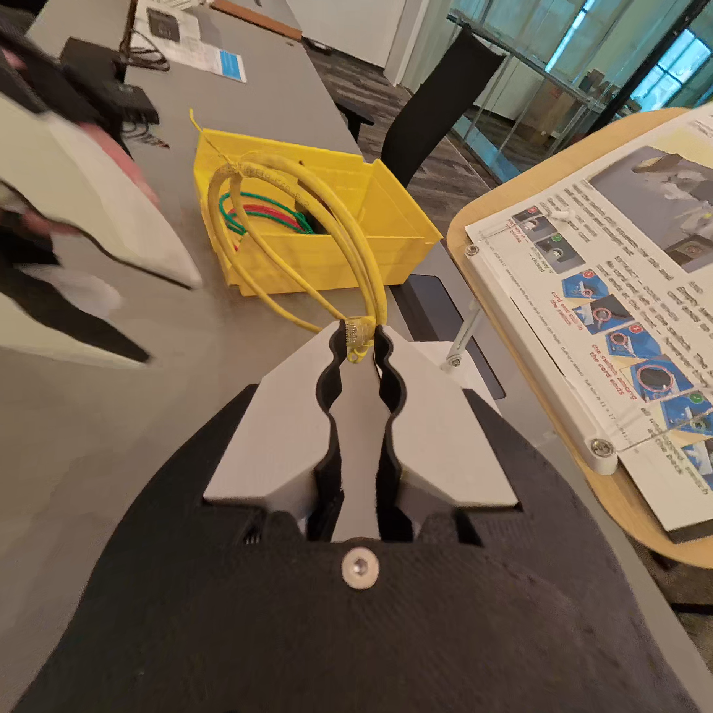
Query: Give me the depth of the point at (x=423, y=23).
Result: Roughly 383.0cm
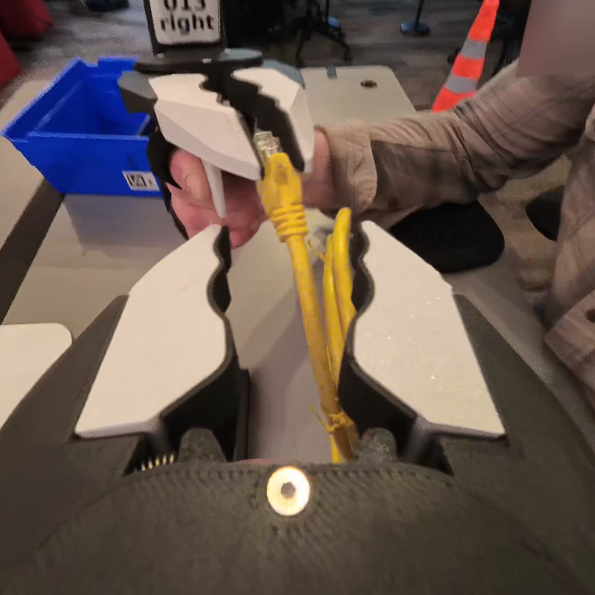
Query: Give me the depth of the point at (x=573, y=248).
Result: Roughly 31.0cm
